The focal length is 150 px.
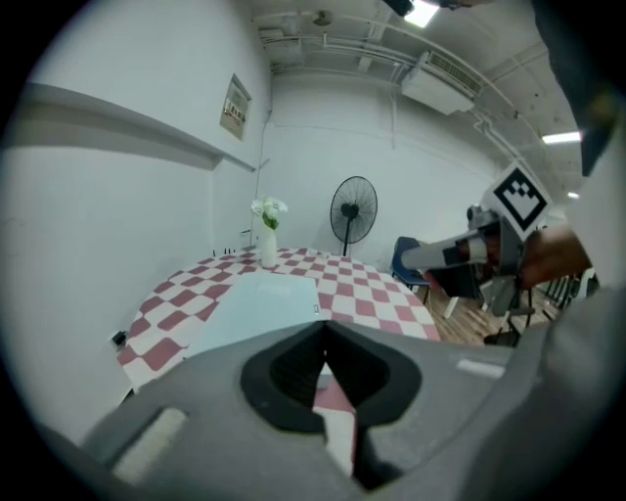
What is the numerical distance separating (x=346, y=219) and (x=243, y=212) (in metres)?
1.217

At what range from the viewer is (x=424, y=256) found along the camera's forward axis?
6.24 inches

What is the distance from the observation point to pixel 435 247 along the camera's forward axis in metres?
0.146

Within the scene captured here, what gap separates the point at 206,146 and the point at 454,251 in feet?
4.646

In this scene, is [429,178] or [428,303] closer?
[428,303]

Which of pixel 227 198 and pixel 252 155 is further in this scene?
pixel 252 155

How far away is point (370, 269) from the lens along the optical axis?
0.747 m

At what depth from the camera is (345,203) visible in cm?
162.5

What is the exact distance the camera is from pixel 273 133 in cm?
156.9

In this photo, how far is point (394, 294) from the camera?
0.525 m

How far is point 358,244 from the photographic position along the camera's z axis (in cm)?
197.3

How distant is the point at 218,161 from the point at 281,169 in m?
0.798

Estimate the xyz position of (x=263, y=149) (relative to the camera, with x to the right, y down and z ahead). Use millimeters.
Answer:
(-709, -1260, 1617)

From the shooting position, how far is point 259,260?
2.340 feet

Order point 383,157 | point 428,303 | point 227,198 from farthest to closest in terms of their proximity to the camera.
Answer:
point 383,157
point 428,303
point 227,198

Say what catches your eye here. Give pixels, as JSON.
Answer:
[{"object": "ceiling lamp", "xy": [423, 11]}]

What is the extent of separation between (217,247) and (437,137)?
3.242m

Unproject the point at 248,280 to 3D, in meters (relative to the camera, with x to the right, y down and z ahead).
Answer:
(-0.206, 0.096, 0.404)
